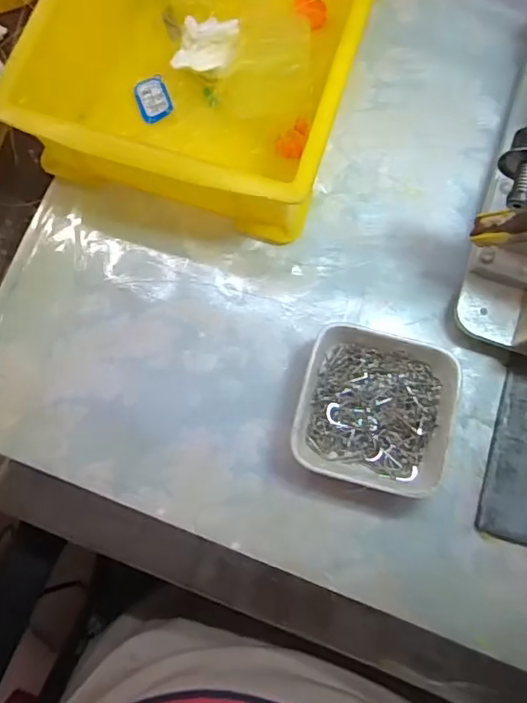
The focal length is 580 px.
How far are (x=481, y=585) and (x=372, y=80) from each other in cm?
31.3

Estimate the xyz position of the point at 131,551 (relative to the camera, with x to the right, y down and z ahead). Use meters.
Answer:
(-0.072, 0.108, 0.326)

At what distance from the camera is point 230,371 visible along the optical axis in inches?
13.56

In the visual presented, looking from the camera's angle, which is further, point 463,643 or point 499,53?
point 499,53

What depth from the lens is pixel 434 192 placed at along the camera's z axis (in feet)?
1.183

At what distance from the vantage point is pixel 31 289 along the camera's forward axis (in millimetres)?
355

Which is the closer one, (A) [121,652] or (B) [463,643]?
(B) [463,643]

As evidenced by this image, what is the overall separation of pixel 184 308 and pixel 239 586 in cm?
15.8

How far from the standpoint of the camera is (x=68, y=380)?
1.125ft

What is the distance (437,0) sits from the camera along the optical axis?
1.267ft

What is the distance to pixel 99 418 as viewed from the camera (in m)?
0.340

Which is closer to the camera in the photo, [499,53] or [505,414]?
[505,414]

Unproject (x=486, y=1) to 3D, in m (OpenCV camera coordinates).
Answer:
(0.154, -0.241, 0.384)

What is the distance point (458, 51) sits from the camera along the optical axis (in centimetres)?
37.8

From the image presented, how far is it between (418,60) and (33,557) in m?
0.424

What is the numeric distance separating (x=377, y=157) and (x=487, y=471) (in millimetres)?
202

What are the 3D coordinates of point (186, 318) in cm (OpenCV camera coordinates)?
(-4.7, -2.0, 35.2)

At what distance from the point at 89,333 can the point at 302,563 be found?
17.8cm

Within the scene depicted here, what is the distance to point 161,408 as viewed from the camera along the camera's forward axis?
341mm

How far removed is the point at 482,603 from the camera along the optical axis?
12.61 inches

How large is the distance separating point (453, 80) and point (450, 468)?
0.249 m
